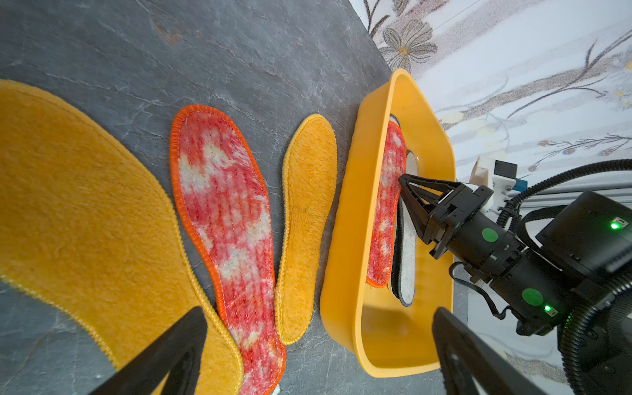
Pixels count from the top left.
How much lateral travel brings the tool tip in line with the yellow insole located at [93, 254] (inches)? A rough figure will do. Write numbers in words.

Left: five inches.

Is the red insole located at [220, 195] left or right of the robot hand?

Left.

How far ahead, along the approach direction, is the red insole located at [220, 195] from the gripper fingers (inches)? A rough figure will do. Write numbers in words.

Four inches.

